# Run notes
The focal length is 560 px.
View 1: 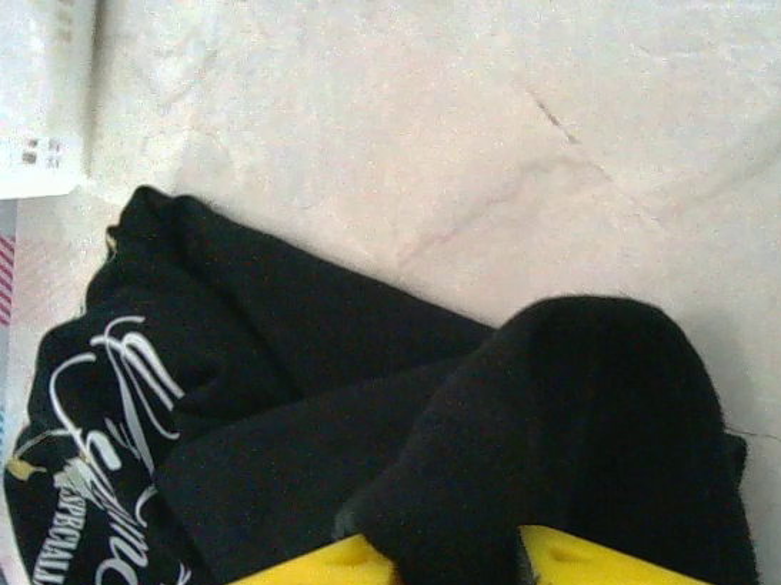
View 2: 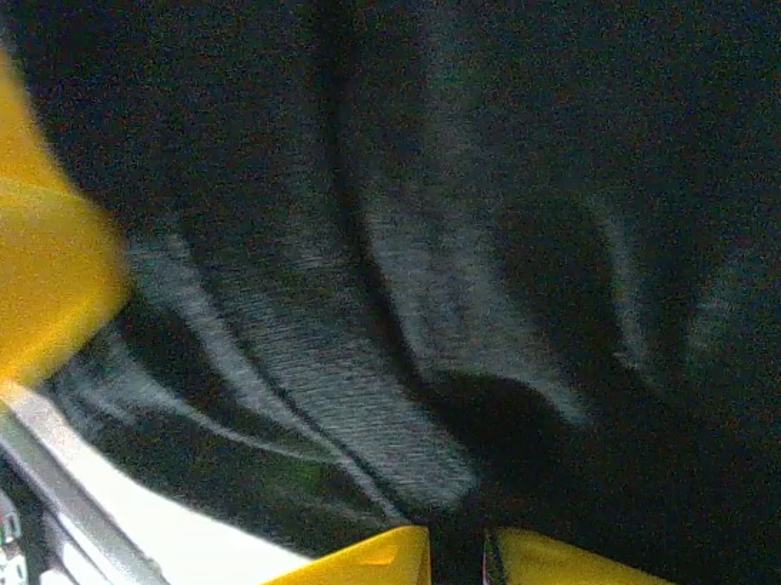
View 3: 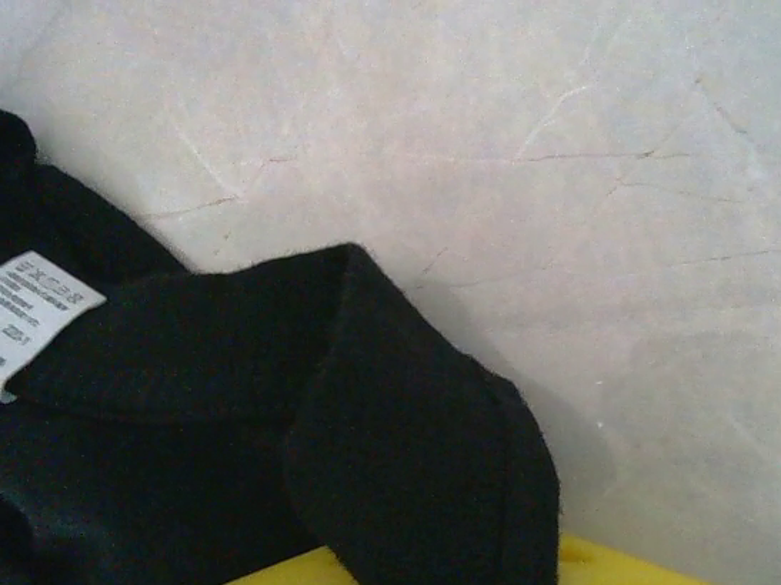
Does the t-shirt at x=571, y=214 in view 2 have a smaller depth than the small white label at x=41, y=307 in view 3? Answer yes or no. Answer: yes
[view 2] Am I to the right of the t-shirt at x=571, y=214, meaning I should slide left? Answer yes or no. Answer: no
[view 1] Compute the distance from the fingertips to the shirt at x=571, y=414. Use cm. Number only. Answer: 3.6
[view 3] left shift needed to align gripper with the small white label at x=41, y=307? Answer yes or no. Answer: yes
